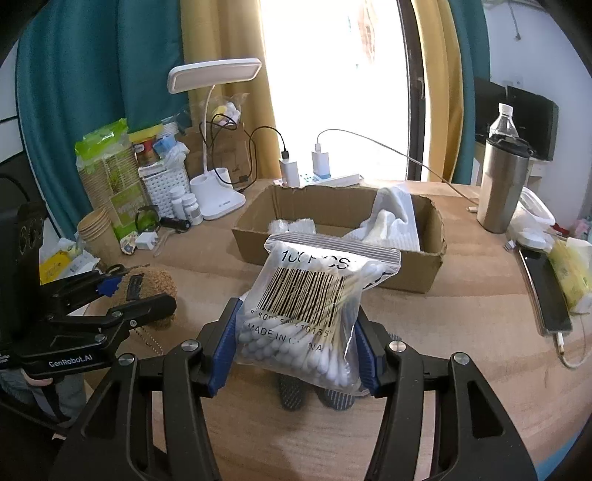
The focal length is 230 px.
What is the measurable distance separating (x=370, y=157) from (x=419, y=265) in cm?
140.0

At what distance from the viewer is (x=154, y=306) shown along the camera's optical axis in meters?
0.137

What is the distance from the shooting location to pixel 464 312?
20.1 cm

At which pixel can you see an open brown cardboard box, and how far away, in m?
[422,259], 0.203 m

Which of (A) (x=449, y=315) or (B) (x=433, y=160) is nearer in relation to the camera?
(A) (x=449, y=315)

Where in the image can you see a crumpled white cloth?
(392,218)

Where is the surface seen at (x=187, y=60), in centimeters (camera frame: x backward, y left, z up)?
(-43.6, 29.5, 50.9)

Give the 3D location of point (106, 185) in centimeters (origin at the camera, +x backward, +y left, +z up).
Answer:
(-34.8, 39.0, 11.8)

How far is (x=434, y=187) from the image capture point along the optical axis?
1.468 feet

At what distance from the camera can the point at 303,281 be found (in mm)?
110

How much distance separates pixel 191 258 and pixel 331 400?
0.989ft

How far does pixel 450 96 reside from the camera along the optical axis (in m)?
0.653

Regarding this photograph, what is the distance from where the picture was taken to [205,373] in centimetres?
6.7

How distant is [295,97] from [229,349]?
1.678 metres

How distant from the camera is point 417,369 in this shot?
0.061m

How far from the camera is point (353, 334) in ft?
0.293

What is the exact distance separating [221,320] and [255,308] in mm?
18

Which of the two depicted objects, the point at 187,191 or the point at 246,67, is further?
the point at 187,191

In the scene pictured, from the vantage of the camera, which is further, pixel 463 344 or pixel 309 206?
pixel 309 206
